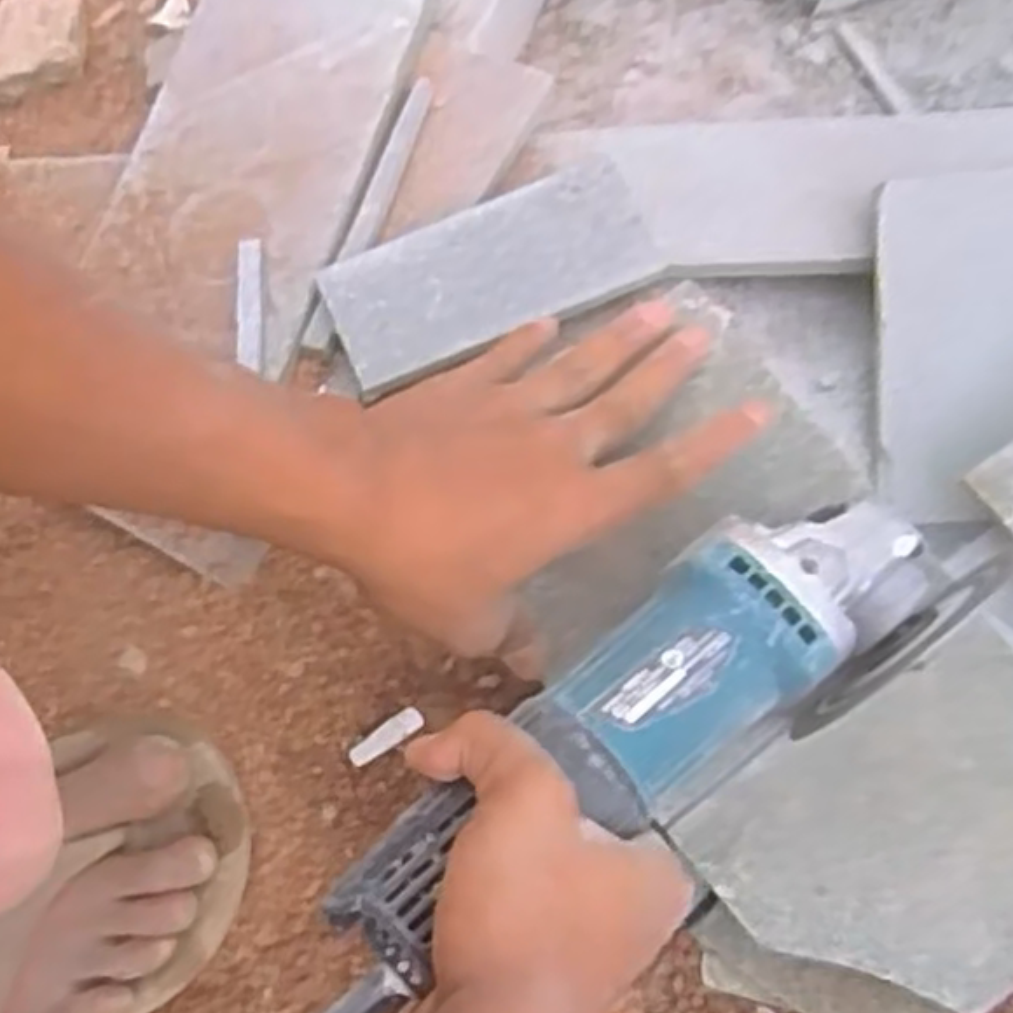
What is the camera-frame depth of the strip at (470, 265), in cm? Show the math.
Edges: (335, 340), (639, 214)
True size across the line of sight: about 15.4 cm
Apparent size = sqrt((639 - 335)^2 + (340 - 214)^2) = 329 px
Focal length: about 1180 px
Distance = focal length * true size / apparent size = 1180 * 15.4 / 329 = 55.2 cm
